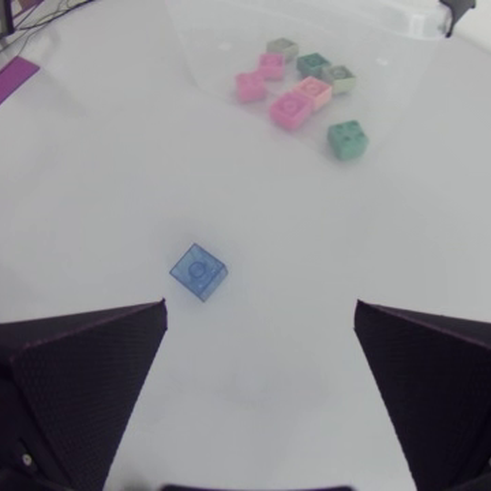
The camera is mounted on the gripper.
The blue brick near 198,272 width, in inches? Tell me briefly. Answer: In reality, the blue brick near 198,272 is 1.4 in wide.
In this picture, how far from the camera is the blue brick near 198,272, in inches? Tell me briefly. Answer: From where the picture was taken, the blue brick near 198,272 is about 9.0 in away.
